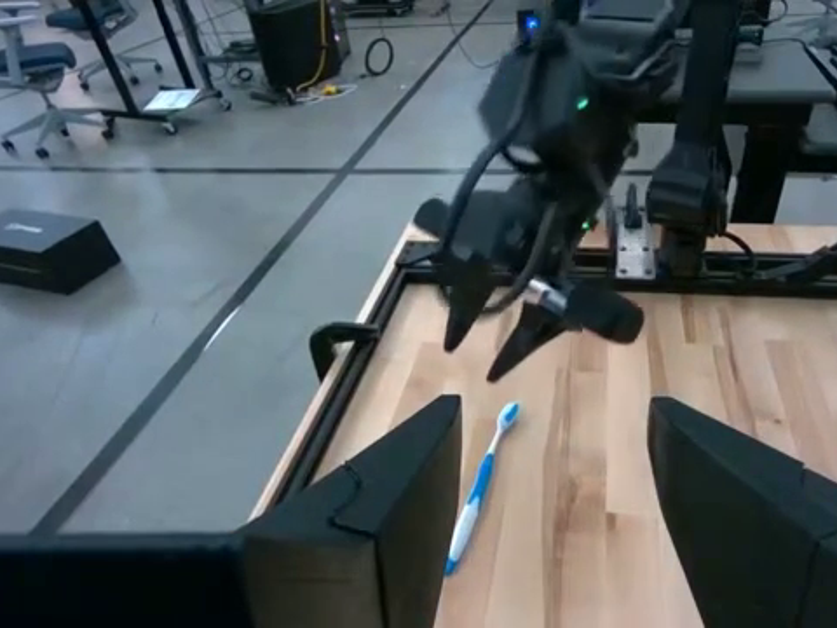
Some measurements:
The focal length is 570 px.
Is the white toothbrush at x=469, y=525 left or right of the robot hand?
left
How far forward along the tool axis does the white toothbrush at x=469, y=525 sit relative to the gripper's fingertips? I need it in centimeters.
approx. 29.1 cm
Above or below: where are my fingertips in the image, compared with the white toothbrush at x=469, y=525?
above
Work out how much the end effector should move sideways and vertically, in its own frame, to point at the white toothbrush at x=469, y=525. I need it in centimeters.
left by 4.0 cm and down by 27.1 cm
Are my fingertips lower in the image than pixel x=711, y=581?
no
